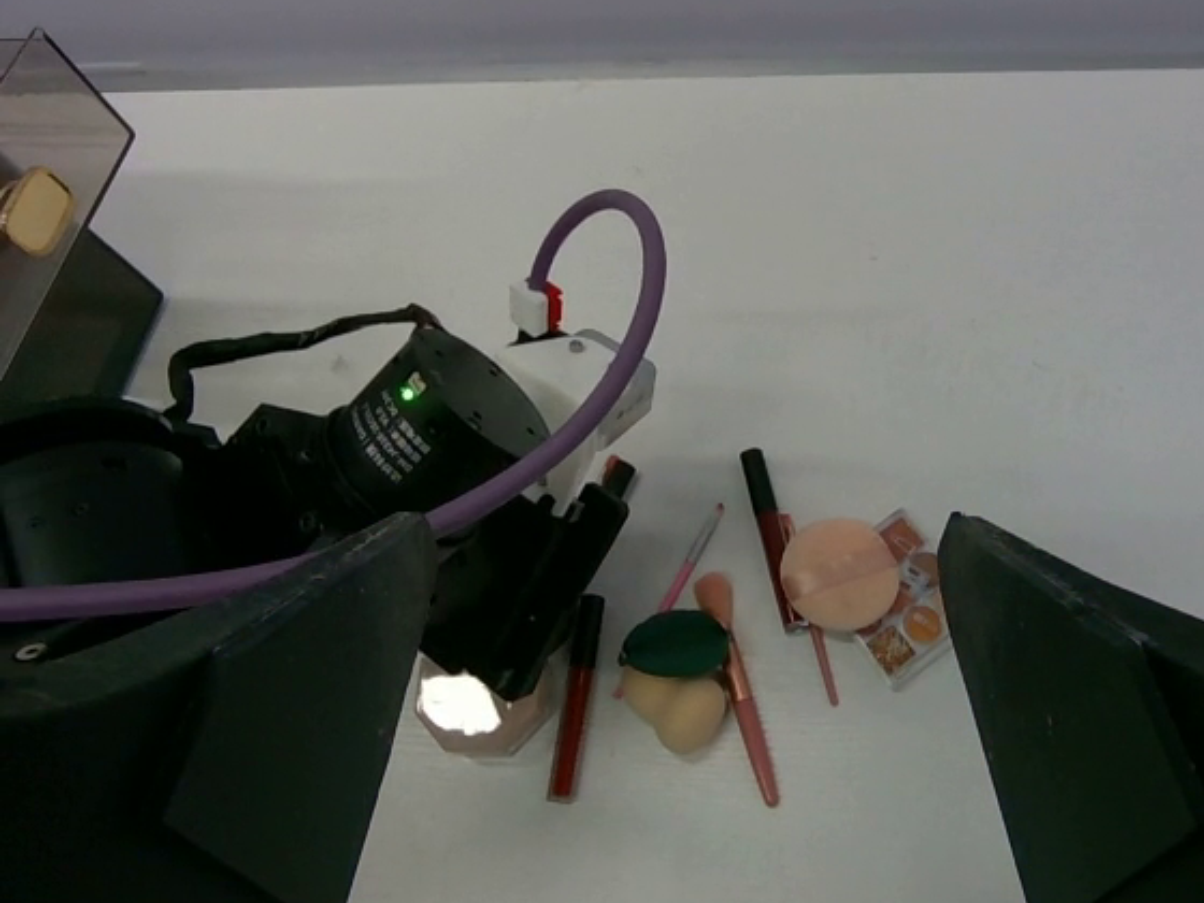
What's the span of the green puff at pixel (676, 643) along its longest direction?
Answer:
approximately 5cm
The pink compact at pixel (839, 568): how wide?
Answer:
approximately 6cm
How far off is the green puff at pixel (676, 643) from the pink compact at pixel (839, 568)?
Answer:
approximately 9cm
